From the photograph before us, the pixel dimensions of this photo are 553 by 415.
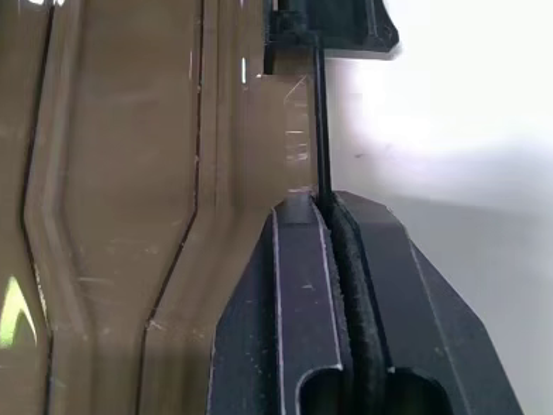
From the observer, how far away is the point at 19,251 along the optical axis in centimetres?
9.9

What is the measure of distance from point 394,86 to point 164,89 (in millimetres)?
55

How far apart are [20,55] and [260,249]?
0.07 m

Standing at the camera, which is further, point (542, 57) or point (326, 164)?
point (542, 57)

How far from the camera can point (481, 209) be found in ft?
0.41

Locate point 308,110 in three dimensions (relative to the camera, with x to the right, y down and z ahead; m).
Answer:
(0.006, -0.020, 0.114)

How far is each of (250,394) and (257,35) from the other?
85 mm

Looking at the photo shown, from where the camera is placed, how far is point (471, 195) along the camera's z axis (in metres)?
0.12

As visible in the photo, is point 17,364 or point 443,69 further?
point 443,69

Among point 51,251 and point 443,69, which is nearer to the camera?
point 51,251

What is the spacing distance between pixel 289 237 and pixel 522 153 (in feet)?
0.26

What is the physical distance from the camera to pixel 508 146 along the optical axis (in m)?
0.13

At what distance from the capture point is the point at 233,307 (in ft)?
0.22

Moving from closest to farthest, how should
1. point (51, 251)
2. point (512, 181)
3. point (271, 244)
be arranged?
point (271, 244) → point (51, 251) → point (512, 181)

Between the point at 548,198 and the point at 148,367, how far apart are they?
0.09 meters

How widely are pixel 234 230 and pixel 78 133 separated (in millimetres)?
37

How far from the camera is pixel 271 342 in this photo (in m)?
0.06

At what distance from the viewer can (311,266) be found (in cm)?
7.2

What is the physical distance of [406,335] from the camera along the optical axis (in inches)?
2.48

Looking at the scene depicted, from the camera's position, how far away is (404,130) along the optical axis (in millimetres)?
130

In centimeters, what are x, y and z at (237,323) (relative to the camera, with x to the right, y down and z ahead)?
(-0.5, 1.4, 6.6)

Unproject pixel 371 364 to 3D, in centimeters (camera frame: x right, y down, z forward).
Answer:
(1.0, 1.7, 6.2)

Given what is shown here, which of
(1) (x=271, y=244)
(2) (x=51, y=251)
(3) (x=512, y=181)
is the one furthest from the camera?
(3) (x=512, y=181)
